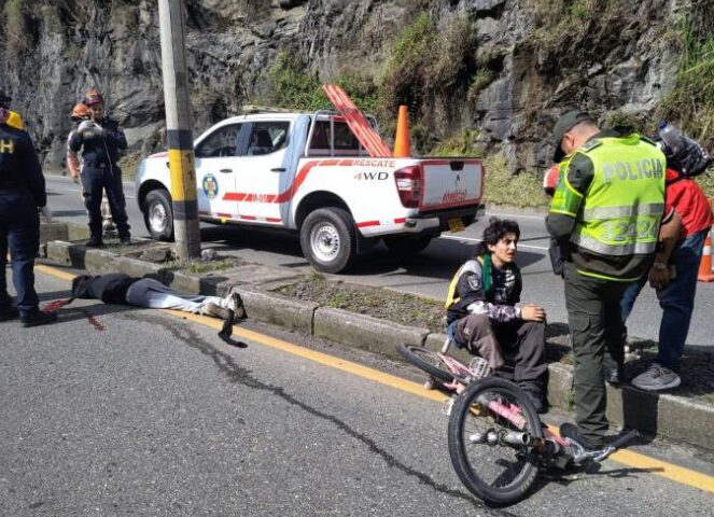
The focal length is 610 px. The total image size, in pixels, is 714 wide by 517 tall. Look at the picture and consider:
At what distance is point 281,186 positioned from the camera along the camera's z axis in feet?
25.5

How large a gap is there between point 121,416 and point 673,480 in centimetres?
295

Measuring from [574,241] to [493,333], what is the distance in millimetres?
871

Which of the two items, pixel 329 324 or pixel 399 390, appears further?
pixel 329 324

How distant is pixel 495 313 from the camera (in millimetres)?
3574

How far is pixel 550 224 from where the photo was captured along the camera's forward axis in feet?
9.65

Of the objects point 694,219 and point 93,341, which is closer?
point 694,219

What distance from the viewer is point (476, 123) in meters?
17.8

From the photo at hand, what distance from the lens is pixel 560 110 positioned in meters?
15.8

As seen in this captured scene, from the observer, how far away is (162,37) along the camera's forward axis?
680cm

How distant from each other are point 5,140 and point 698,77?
13770 millimetres

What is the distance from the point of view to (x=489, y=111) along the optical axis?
677 inches

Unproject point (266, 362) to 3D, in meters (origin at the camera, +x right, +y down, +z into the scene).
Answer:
(-0.65, 0.75, 4.43)

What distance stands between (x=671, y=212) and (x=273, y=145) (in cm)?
563

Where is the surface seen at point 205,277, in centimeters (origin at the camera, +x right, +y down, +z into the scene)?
(-156, 20, 639)

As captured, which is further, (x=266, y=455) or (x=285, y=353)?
(x=285, y=353)

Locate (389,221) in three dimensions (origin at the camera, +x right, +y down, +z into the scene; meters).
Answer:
(0.36, -0.41, 6.75)

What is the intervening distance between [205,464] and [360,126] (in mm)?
5897

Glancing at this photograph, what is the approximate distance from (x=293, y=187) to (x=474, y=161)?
7.36 feet

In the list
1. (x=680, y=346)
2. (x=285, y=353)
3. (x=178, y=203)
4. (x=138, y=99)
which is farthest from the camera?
(x=138, y=99)

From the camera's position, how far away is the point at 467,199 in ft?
24.0

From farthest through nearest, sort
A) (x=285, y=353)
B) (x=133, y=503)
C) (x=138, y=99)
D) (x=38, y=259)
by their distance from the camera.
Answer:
1. (x=138, y=99)
2. (x=38, y=259)
3. (x=285, y=353)
4. (x=133, y=503)

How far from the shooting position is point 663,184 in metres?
2.87
